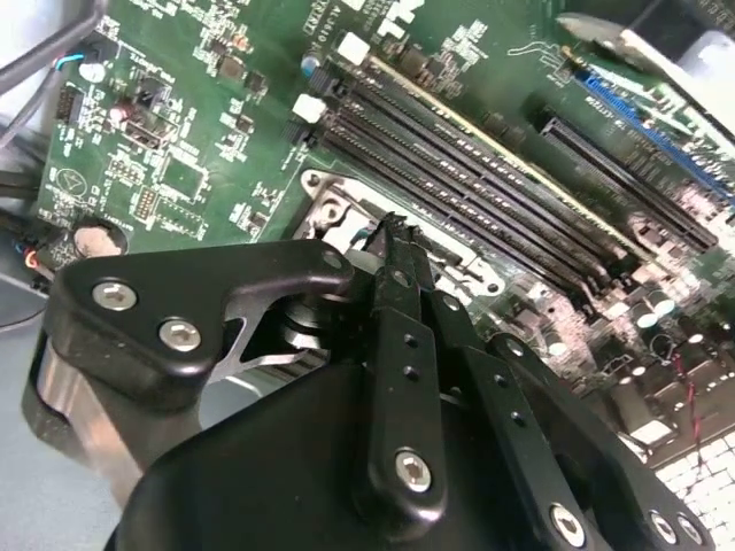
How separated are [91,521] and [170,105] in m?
0.287

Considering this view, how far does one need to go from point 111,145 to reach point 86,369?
0.142m

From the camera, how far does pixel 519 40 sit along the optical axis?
151 millimetres

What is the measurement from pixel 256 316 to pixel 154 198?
12.5 cm

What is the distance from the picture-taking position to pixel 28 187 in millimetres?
204

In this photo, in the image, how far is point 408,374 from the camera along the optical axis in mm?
84

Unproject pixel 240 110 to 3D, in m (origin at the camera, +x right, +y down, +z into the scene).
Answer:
(-0.046, -0.061, 0.169)

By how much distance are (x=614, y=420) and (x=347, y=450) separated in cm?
20.6

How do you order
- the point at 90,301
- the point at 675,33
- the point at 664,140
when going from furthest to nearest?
the point at 664,140
the point at 675,33
the point at 90,301

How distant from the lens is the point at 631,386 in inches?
9.13

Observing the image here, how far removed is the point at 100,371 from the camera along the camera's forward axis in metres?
0.067

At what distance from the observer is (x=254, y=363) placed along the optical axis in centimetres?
10.3

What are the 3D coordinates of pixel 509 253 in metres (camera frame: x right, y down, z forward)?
(0.062, -0.009, 0.195)

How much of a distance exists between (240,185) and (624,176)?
0.147 meters

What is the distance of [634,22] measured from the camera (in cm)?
9.0

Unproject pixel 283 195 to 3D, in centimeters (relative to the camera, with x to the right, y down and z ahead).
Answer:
(-3.4, -3.2, 18.8)

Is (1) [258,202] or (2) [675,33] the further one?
(1) [258,202]

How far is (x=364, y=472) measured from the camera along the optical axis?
0.201 ft

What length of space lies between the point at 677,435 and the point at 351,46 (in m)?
0.228

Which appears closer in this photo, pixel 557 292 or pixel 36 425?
pixel 36 425

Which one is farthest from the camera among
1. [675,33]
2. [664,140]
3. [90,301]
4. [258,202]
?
[258,202]

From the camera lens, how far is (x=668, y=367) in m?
0.220

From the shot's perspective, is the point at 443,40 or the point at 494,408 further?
the point at 443,40
